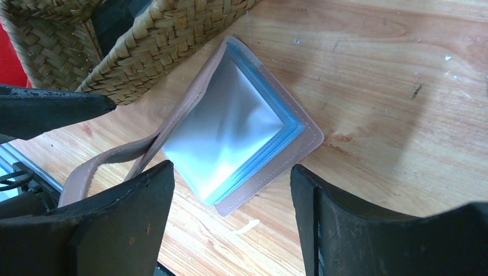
Q: To extend this photo's scene beyond the gripper, continuing away from the brown wallet at column 141, row 149, should I add canvas on the right or left edge?
A: right
Q: Would lifting the brown wallet at column 141, row 149 straight up in the picture leave it on the left side of the image?
A: yes
Q: Splitting the image down the middle and listing items per half, on which half's list, left or right, does the woven basket at column 48, row 27 not appear?
A: right
